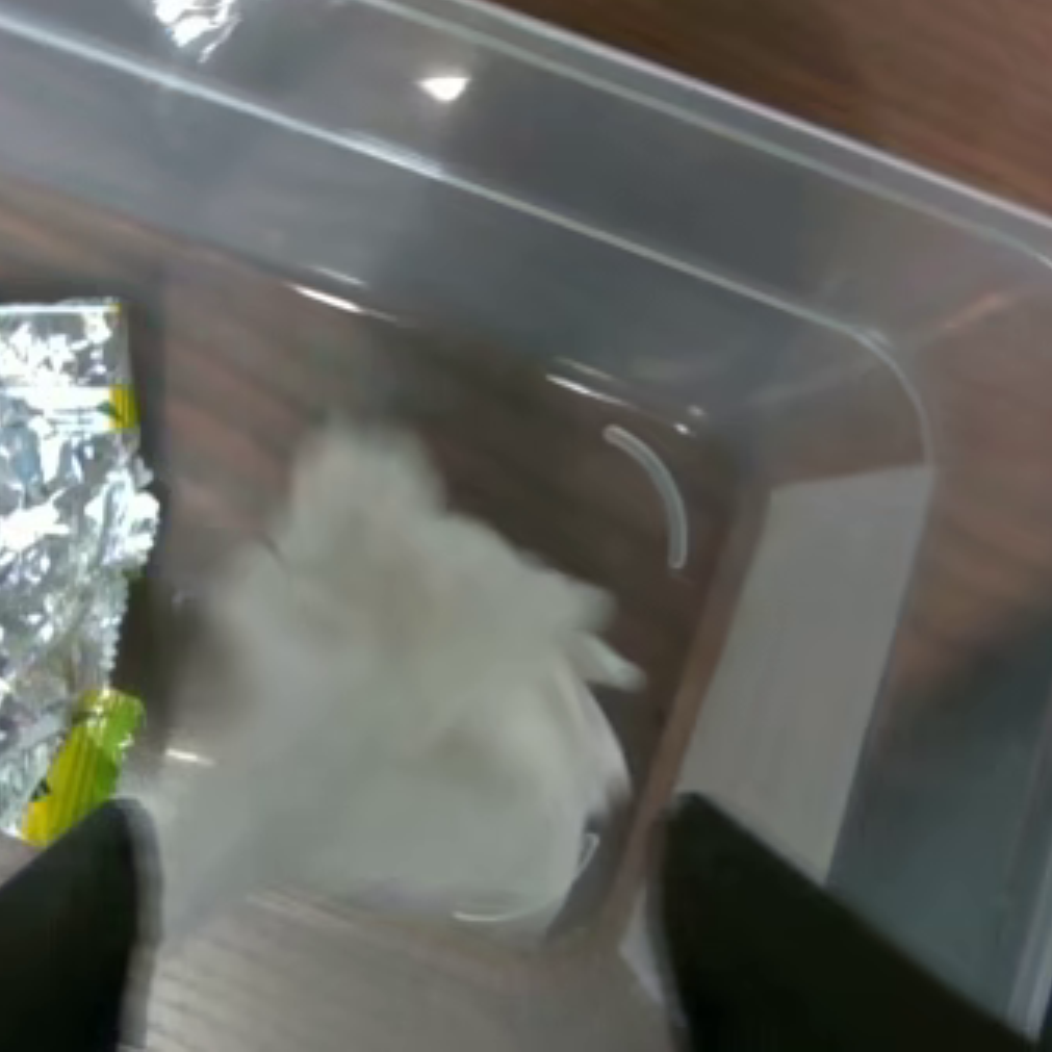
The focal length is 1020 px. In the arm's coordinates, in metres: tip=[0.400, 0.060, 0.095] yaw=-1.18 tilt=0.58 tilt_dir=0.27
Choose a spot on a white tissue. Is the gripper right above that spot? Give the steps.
White tissue: at (407, 788)
Where the gripper would land: (352, 728)
Offset right in the picture ≈ 0.011 m
Offset up in the picture ≈ -0.011 m
Picture right, in the arm's axes = (cos(yaw), sin(yaw)) = (cos(-1.18), sin(-1.18)) = (0.381, -0.925)
Picture up, in the arm's axes = (-sin(yaw), cos(yaw)) = (0.925, 0.381)
Move = offset right × picture right + offset up × picture up = 0.011 × (0.381, -0.925) + (-0.011) × (0.925, 0.381) = (-0.006, -0.014) m
New position = tip + move = (0.400, 0.060) + (-0.006, -0.014) = (0.394, 0.046) m
Distance to move = √((-0.006)² + (-0.014)²) = 0.015 m
Lined up (within 0.02 m)? 0.015 < 0.02, so yes
